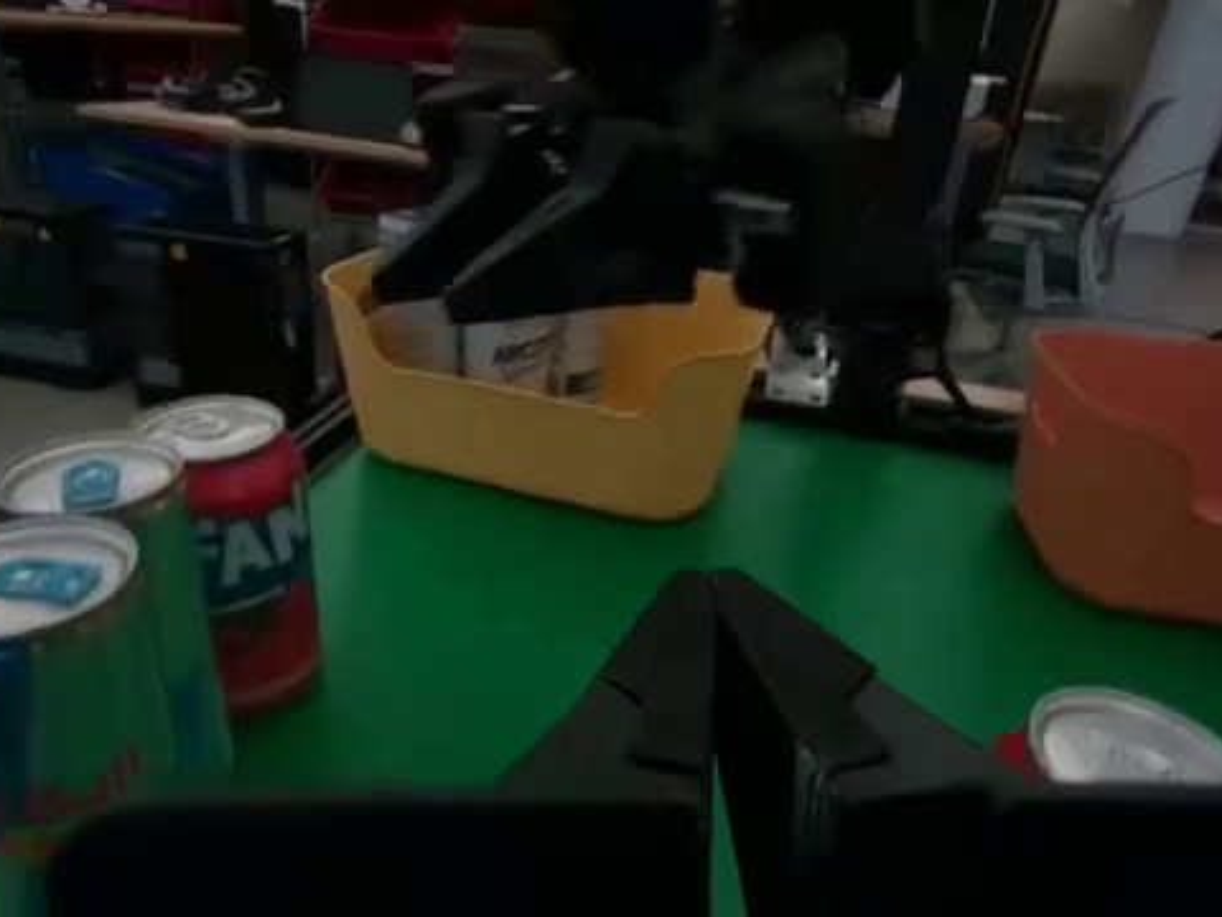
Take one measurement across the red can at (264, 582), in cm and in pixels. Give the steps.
Actual span ≈ 12.8 cm
Endpoints: (204, 399), (300, 689)
Span in the image = √((300 - 204)² + (689 - 399)²) = 305 px
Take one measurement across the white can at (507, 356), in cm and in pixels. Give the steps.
Actual span ≈ 5.6 cm
Endpoints: (464, 356), (551, 356)
Span in the image = 551 - 464 = 87 px
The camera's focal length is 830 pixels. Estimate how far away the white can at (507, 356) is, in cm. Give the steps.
Distance from the camera = focal length · actual span / span in the image = 830 · 5.6 / 87 = 53.4 cm
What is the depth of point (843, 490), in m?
0.585
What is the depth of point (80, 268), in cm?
239.5
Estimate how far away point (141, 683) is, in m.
0.220
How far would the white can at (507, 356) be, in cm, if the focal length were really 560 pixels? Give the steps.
Distance from the camera = focal length · actual span / span in the image = 560 · 5.6 / 87 = 36.0 cm
